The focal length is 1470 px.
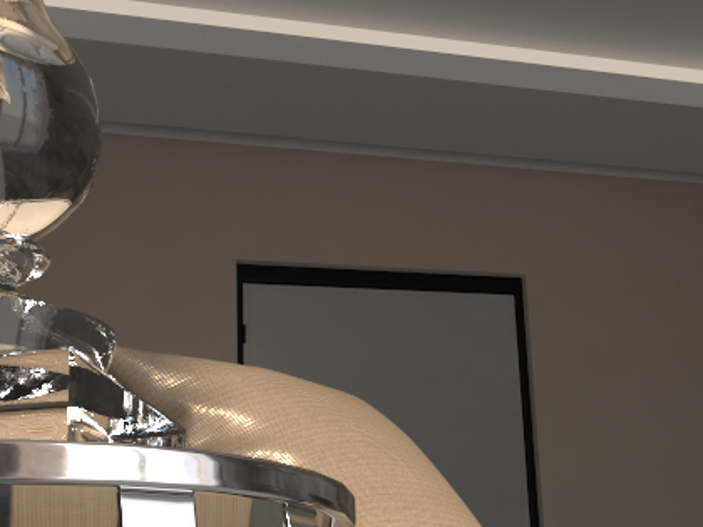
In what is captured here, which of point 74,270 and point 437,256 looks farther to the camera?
point 437,256

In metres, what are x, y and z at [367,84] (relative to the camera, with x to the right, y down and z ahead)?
(0.05, -0.56, 4.67)

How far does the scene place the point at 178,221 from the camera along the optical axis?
496cm

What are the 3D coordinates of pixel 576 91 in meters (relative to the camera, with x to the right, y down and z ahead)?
(0.72, -0.56, 4.75)

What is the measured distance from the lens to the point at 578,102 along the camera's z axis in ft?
15.8

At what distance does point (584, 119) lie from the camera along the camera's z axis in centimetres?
494

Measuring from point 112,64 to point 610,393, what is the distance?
1980 millimetres

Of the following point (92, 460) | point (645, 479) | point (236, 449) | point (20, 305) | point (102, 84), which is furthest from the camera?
point (645, 479)

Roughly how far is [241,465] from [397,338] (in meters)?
4.45

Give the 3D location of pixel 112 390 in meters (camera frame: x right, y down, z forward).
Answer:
(-0.10, 0.06, 0.70)

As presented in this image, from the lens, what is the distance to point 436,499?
5.88 feet

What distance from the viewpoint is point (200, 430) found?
1.73m

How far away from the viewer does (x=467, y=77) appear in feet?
15.3

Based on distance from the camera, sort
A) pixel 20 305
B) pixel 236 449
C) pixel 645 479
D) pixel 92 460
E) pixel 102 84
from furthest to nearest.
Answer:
pixel 645 479
pixel 102 84
pixel 236 449
pixel 20 305
pixel 92 460

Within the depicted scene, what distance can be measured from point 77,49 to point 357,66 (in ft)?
2.58

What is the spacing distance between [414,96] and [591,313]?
1.07 meters

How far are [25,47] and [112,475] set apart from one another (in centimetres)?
25

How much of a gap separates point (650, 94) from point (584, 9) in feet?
1.38

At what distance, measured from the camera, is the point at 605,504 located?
197 inches

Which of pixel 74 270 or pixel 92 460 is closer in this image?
pixel 92 460

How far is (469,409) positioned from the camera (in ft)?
16.6

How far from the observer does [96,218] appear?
193 inches

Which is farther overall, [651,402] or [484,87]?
[651,402]
